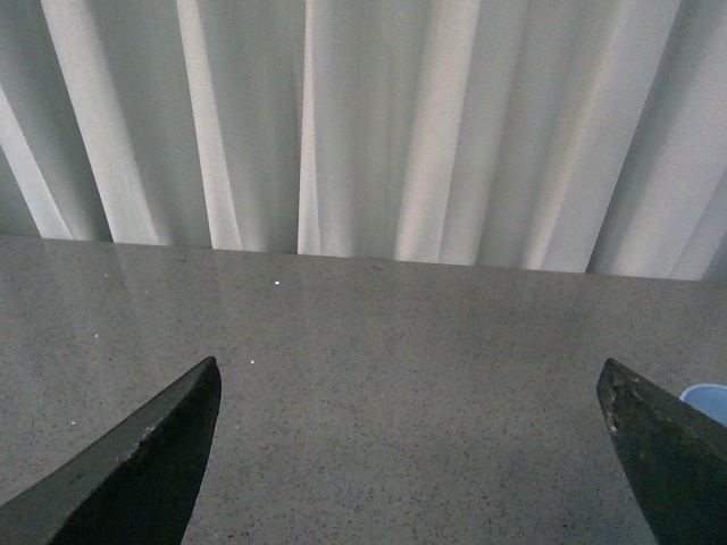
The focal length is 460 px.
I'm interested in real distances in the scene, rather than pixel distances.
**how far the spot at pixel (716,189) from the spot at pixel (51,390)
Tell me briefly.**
Approximately 0.804 m.

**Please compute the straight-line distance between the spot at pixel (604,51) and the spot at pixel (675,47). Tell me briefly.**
Roughly 0.092 m in a straight line.

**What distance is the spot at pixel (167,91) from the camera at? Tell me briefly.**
0.595 m, roughly.

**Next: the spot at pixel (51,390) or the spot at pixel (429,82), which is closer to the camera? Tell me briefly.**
Should be the spot at pixel (51,390).

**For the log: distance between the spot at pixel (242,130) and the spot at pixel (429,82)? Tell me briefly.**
Around 0.247 m.

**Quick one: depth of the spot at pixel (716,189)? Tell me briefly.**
Approximately 0.575 m.

